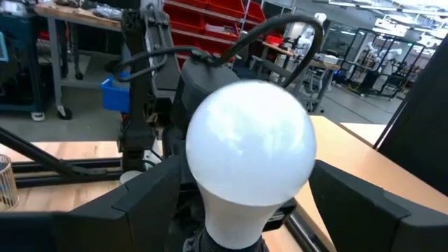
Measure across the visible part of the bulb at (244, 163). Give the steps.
Actual span ≈ 5.1 cm
Edge pixels: (194, 177), (315, 145)
Span in pixels = √((315 − 194)² + (177 − 145)²) = 125 px
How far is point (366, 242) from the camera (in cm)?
6.8
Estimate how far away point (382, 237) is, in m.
0.06
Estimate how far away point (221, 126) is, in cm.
8.7
